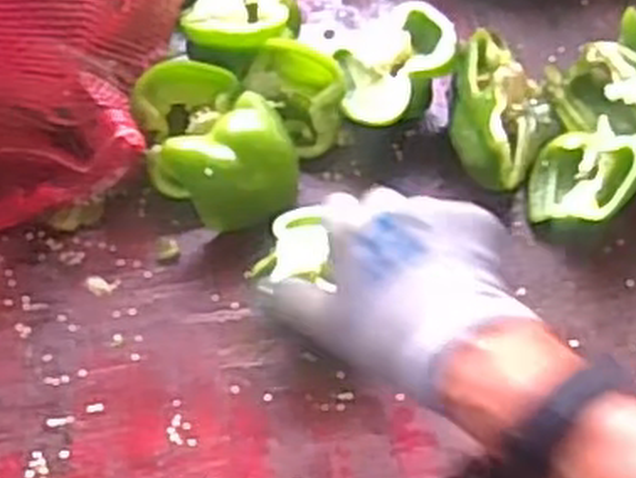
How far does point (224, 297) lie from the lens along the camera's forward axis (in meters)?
0.614

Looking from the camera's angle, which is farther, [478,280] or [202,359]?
[202,359]

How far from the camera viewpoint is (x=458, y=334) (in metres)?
0.421

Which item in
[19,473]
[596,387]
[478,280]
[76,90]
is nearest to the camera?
[596,387]

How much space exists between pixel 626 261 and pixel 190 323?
29.1cm

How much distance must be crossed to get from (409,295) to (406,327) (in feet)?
0.051

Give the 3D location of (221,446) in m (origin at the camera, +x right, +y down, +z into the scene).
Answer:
(-0.055, 0.118, 0.556)

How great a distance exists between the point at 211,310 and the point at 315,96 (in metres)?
0.165

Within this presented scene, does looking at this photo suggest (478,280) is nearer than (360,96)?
Yes

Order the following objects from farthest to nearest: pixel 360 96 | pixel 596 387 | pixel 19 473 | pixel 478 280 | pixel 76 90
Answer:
pixel 360 96 → pixel 76 90 → pixel 19 473 → pixel 478 280 → pixel 596 387

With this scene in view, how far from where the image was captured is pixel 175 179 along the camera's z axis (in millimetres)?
610

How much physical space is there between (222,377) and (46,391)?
102mm

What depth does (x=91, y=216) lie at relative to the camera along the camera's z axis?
0.637 metres

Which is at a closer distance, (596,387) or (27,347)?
(596,387)

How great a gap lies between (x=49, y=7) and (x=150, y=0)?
86 millimetres

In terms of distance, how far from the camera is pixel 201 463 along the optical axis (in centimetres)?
55.0

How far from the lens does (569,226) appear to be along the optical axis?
25.90 inches

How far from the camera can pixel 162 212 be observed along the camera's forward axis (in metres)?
0.657

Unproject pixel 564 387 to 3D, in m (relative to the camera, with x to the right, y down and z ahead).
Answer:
(0.101, 0.061, 0.398)

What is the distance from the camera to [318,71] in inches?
25.99

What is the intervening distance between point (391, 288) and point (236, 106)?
234 mm

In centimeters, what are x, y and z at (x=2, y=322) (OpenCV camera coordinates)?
(-19.2, 5.0, 59.1)

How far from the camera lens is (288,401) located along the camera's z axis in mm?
577
